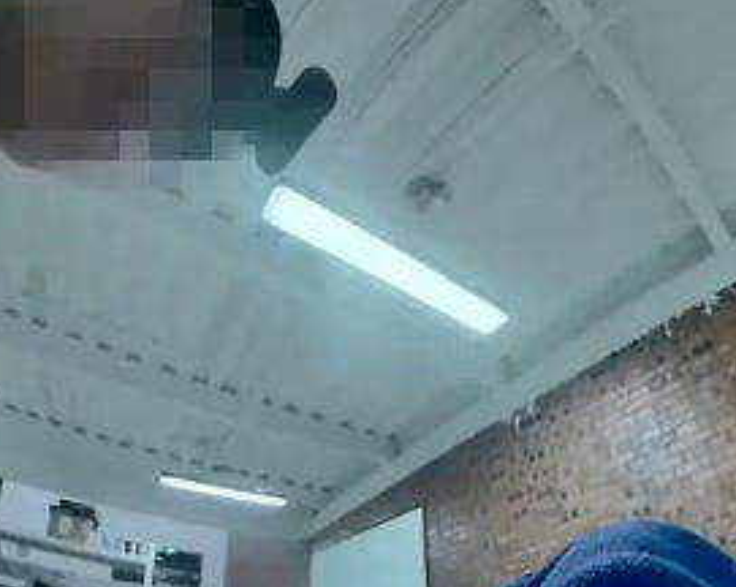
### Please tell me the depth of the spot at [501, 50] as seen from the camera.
Around 2.00 m

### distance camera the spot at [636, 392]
Around 2.19 m

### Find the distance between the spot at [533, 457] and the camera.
Around 2.74 m

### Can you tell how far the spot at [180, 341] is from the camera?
Around 3.94 m

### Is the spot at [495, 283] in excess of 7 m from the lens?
No

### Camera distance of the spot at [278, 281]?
Around 3.05 m

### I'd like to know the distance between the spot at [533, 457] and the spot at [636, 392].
Around 0.98 m

